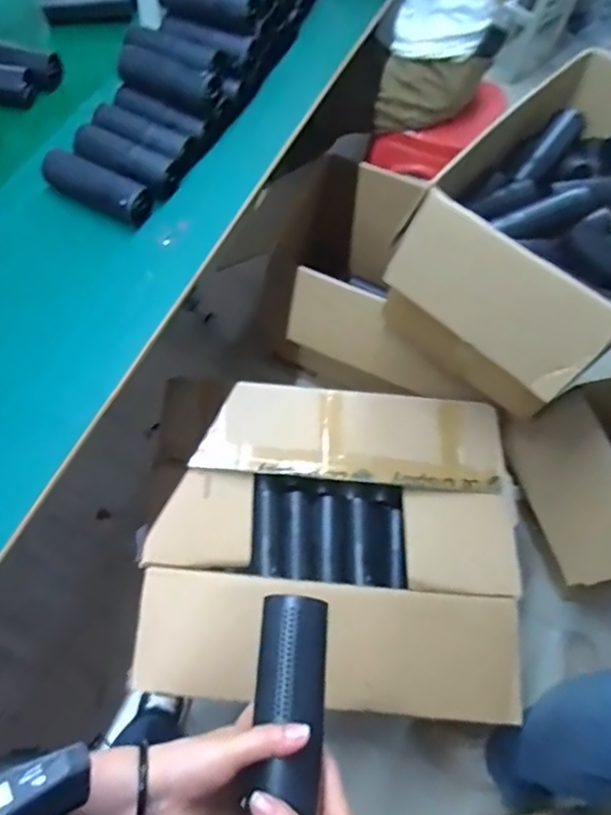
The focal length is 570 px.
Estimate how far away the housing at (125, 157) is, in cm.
86.9
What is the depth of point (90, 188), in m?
0.817
